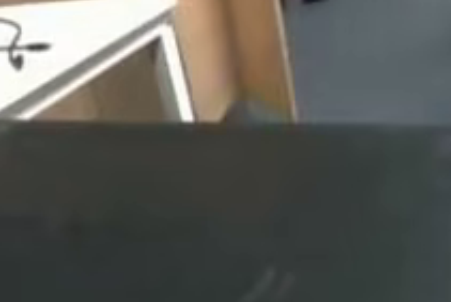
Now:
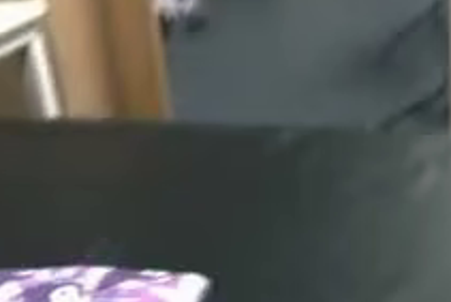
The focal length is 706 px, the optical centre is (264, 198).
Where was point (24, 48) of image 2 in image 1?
[154, 42]
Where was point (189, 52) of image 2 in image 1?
[306, 28]
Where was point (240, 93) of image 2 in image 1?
[361, 68]
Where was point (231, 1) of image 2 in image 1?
out of view
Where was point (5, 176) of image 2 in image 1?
[162, 189]
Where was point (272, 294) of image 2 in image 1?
out of view
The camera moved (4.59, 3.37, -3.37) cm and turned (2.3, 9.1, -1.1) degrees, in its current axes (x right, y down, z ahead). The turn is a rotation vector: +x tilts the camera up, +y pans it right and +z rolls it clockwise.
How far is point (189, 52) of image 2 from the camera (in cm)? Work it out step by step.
In image 1: (306, 28)
Lens distortion: small
With the camera's turn undone = (306, 28) rotated by (-2.3, -9.1, 1.1) degrees = (197, 57)
Parallax in x = 197 − 189 = 8 px, too small to triangulate
Depth by eye ≈ 375.4 cm
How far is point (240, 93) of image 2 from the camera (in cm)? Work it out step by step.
In image 1: (361, 68)
Lens distortion: small
With the camera's turn undone = (361, 68) rotated by (-2.3, -9.1, 1.1) degrees = (250, 99)
Parallax in x = 250 − 240 = 10 px
Pixels from centre = 250 − 264 = -14 px
Depth = (focal length × move right − pixels from centre × move ahead) / parallax = (706 × 4.59 − (-14) × (-3.37)) / 10 = (3240.54 − 47.18) / 10 = 3193.36 / 10 = 319.3 cm
